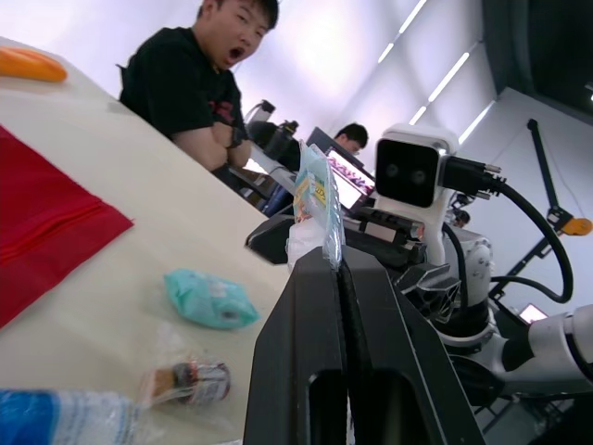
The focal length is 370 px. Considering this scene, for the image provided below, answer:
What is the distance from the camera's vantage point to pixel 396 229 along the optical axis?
0.708 feet

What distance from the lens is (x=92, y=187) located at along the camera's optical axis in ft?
1.328

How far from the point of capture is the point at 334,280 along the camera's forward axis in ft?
0.252

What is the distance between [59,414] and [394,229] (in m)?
0.200

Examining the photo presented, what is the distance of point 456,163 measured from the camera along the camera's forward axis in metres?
0.201

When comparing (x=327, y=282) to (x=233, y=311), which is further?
(x=233, y=311)

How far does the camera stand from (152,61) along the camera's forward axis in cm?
93.3

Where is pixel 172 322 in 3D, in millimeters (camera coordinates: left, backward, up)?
(106, -306, -84)

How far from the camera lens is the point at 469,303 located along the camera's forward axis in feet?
1.046

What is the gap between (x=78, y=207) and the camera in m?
0.352

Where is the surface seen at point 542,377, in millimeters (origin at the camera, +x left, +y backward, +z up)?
(-207, -304, -131)

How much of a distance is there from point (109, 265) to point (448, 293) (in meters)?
0.277

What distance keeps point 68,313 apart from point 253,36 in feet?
3.389

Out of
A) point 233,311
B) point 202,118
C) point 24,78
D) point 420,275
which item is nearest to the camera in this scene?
point 420,275

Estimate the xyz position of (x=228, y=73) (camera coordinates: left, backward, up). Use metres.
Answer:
(0.222, -1.147, 0.472)

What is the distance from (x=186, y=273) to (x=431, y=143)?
0.240 metres

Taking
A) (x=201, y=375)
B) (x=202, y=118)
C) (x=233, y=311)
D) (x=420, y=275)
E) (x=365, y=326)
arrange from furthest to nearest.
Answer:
(x=202, y=118)
(x=233, y=311)
(x=201, y=375)
(x=420, y=275)
(x=365, y=326)

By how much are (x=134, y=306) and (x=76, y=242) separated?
3.14 inches

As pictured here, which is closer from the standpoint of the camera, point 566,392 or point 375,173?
point 375,173

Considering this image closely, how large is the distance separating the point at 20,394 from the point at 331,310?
184 millimetres

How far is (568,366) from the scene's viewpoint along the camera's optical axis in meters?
0.288

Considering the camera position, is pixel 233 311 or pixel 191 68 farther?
pixel 191 68

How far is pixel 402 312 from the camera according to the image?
0.227 feet
